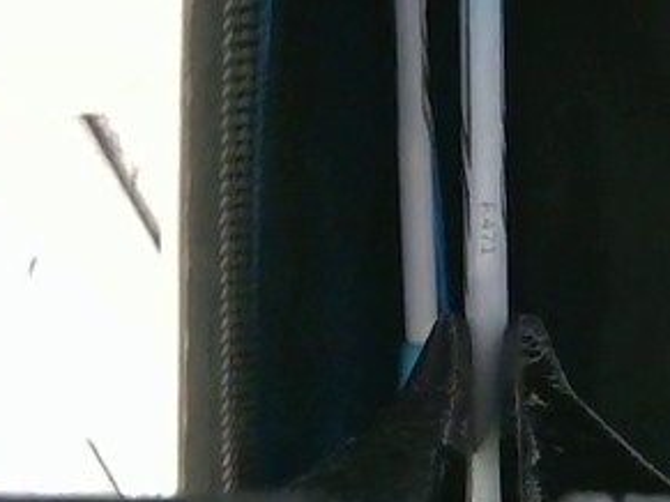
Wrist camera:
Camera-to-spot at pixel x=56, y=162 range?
About 20.7in from the camera.
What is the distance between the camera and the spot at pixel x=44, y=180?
Around 20.1in.
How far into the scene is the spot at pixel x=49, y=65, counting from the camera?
15.0in or so.
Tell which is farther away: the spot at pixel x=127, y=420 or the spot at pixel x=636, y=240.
The spot at pixel x=127, y=420 is more distant.
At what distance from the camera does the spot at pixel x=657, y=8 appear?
Looks like 6.7in.
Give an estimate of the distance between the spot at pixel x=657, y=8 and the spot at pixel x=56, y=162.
My estimate is 16.3in.
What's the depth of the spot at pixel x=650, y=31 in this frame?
Approximately 6.8in.
